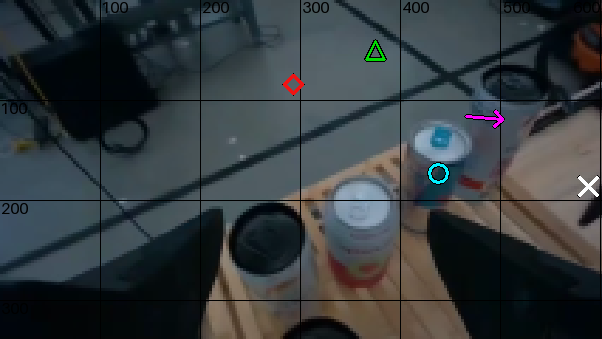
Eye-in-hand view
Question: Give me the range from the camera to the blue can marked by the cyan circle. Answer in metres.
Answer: 0.267

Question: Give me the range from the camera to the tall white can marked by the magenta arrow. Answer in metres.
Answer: 0.272

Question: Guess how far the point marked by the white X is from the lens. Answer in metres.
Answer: 0.550

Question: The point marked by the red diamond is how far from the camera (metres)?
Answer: 2.191

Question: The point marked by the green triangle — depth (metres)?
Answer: 2.333

